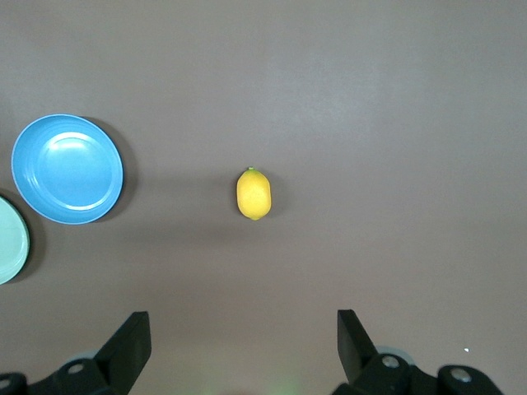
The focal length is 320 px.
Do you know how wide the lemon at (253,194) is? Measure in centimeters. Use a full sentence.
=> The lemon at (253,194) has a width of 6.2 centimeters.
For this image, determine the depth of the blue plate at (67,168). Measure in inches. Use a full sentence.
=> The blue plate at (67,168) appears at a camera distance of 23.1 inches.
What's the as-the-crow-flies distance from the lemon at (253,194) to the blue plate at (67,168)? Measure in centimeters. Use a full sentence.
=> The distance of the lemon at (253,194) from the blue plate at (67,168) is about 35.5 centimeters.
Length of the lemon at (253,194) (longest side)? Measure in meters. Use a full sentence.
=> From one end to the other, the lemon at (253,194) is roughly 0.091 meters.
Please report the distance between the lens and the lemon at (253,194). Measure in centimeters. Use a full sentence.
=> The depth of the lemon at (253,194) is 53.9 centimeters.
